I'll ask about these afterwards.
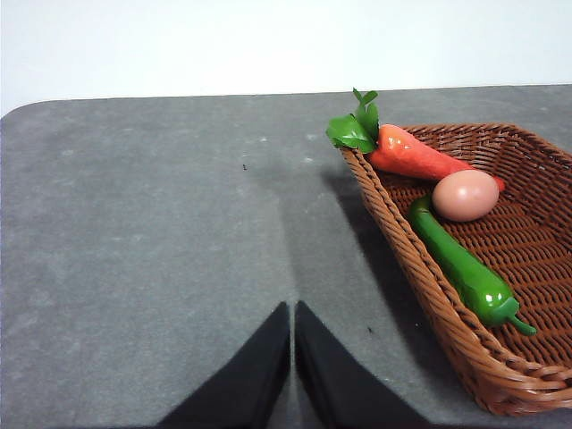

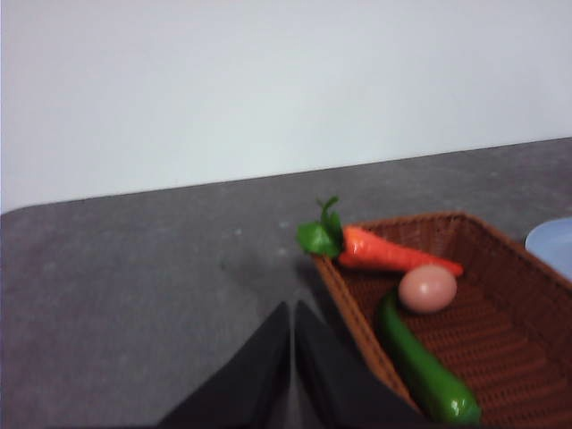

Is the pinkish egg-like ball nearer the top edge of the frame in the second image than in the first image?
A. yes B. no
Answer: B
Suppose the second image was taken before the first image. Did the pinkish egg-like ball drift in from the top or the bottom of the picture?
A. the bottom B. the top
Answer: A
